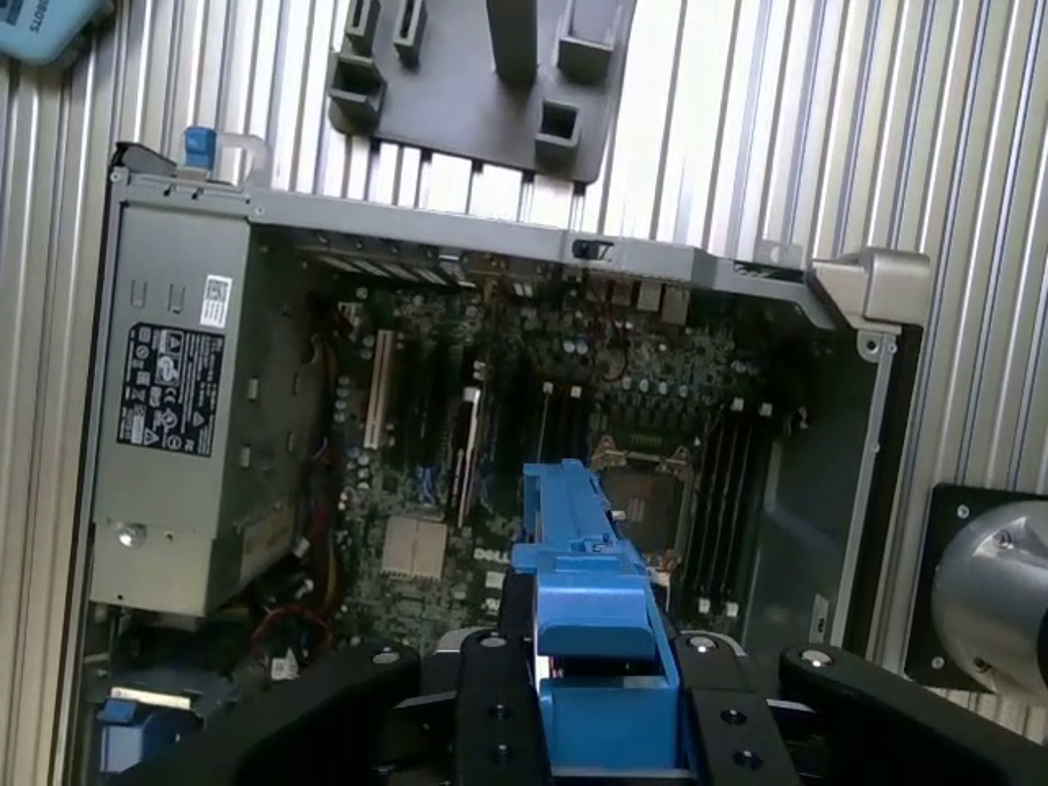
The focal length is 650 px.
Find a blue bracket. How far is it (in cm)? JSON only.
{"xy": [595, 601], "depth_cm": 11.5}
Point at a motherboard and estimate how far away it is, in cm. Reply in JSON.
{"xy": [657, 383], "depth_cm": 48.3}
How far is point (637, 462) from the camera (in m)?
0.487
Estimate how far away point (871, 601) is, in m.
0.358
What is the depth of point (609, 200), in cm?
49.0
